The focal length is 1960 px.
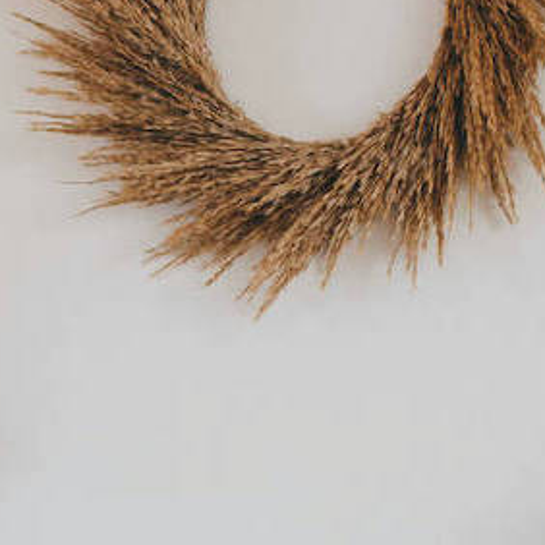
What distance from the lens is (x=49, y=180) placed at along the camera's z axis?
218 cm

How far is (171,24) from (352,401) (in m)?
0.45

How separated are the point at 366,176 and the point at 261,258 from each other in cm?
16

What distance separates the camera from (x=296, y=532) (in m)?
2.02

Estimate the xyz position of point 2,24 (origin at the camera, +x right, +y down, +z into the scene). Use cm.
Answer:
(-30, -28, 223)

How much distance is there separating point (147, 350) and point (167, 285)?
74 millimetres

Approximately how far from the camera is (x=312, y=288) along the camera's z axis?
2056 millimetres

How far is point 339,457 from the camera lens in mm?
2021

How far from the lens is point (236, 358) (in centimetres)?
208

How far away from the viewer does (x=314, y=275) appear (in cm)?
206

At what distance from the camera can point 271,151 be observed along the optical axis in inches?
80.3

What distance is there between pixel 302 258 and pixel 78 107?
1.08ft

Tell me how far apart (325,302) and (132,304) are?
0.72ft

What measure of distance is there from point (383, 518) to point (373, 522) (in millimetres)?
11

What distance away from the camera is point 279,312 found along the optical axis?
6.78ft

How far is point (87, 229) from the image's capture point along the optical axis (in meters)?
2.16

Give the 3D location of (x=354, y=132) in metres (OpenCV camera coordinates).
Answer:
(0.09, -0.15, 2.06)

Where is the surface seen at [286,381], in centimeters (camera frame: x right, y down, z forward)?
(2, 11, 205)
